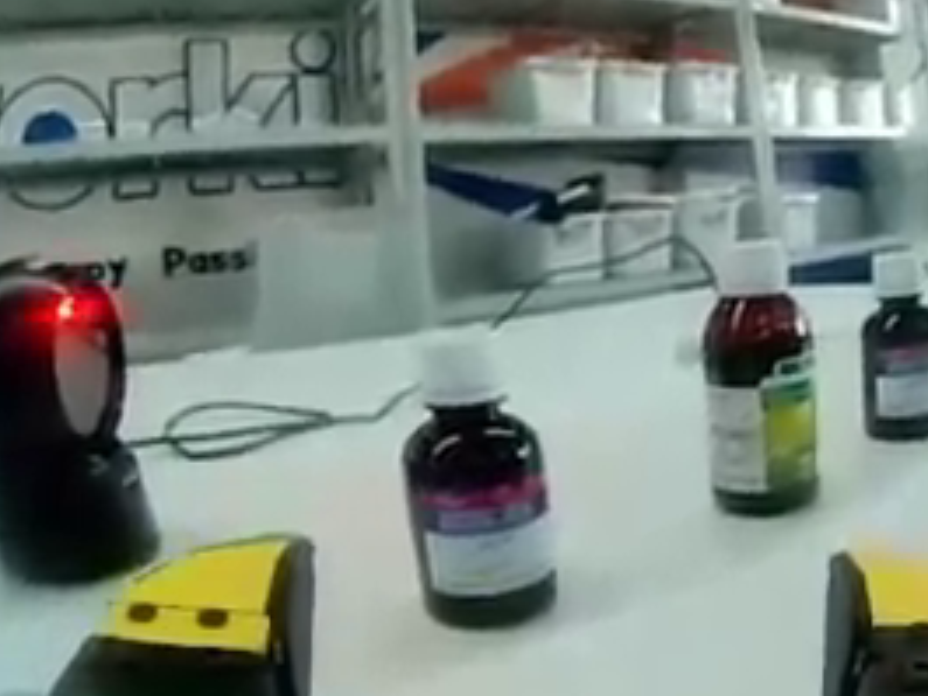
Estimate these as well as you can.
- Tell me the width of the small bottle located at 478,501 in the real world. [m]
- 0.04 m
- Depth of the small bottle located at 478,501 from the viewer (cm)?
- 22 cm
